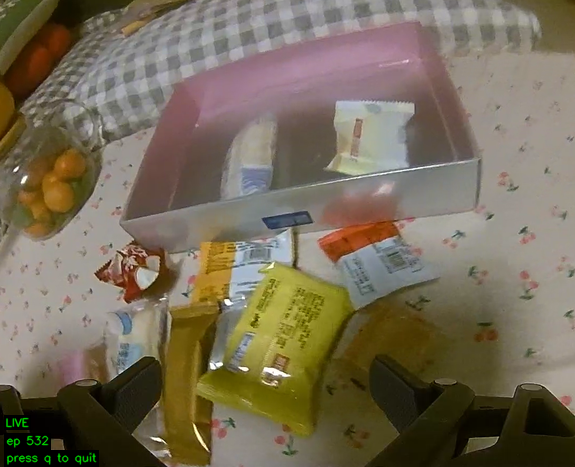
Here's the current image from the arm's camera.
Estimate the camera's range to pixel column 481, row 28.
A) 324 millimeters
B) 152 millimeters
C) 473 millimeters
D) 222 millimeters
A
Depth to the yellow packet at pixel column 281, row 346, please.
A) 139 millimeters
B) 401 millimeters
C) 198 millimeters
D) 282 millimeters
C
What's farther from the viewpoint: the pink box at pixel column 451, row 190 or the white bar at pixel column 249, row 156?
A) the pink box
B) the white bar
B
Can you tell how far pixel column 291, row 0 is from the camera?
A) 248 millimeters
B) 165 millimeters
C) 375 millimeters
C
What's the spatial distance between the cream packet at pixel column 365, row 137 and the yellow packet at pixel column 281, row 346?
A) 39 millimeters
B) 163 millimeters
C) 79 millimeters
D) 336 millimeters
B
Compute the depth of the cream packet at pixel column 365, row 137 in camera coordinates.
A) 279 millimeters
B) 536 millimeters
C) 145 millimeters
A
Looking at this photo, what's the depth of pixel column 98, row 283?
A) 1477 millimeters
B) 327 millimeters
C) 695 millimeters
B
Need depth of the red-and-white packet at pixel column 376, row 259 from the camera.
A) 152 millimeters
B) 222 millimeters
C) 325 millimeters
B
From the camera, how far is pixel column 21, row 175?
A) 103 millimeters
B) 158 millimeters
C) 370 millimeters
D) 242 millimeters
C
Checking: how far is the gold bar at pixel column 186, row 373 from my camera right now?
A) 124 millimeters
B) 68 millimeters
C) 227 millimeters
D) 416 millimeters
C
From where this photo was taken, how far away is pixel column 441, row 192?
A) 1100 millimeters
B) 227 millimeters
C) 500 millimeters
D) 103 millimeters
B
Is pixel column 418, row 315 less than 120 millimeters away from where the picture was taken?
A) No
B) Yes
A
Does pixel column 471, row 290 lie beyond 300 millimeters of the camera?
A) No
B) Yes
A
